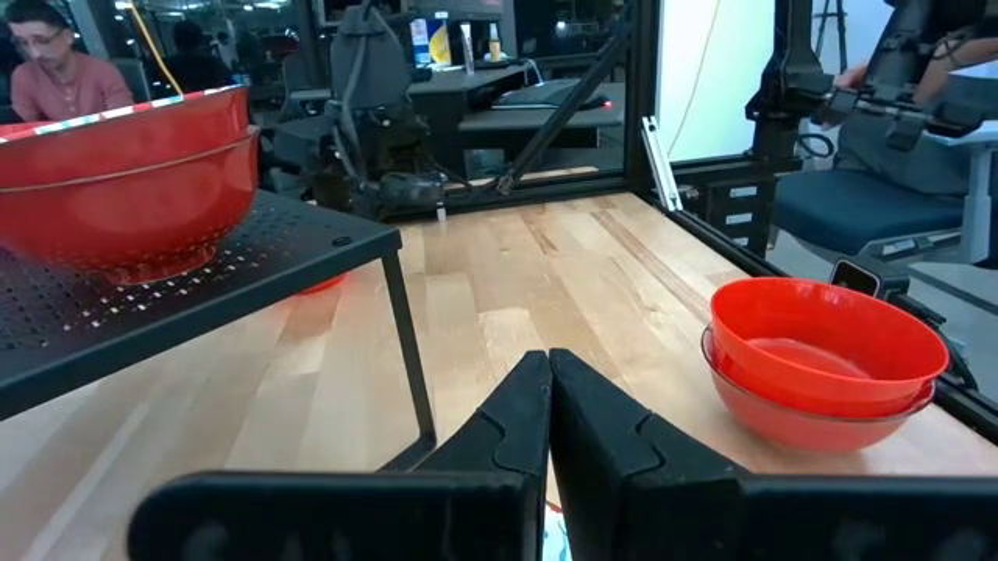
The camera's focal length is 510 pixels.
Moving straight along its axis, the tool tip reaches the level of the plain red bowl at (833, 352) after 0.20 m.
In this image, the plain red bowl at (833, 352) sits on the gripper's right.
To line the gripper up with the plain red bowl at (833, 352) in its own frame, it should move 0.21 m to the right and 0.10 m down.
